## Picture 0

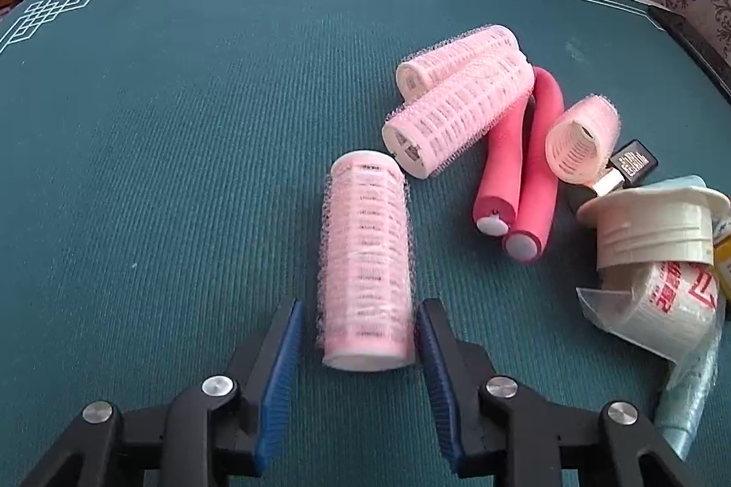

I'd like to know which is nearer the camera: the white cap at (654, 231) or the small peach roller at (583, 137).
The white cap

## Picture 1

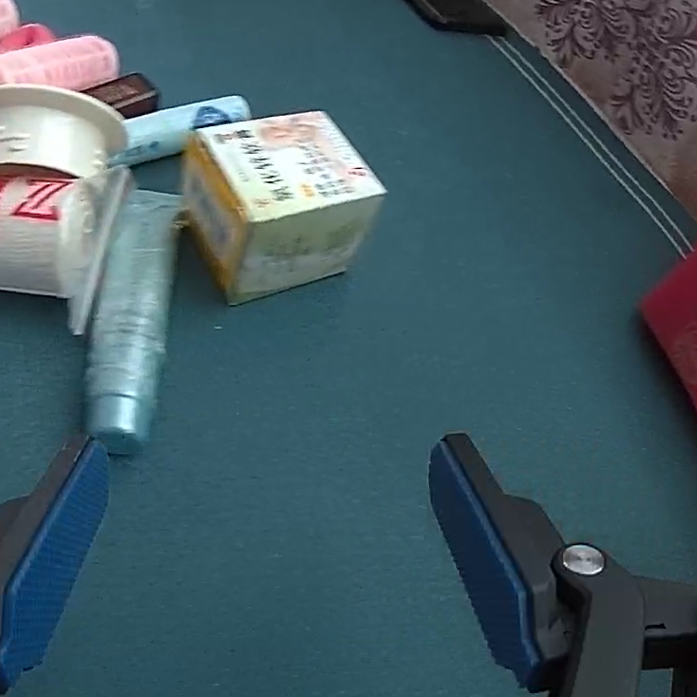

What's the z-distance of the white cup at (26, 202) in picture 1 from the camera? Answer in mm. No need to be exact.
167mm

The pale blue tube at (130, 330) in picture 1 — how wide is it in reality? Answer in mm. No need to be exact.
25mm

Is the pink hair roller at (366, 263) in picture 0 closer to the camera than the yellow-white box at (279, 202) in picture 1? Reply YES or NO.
YES

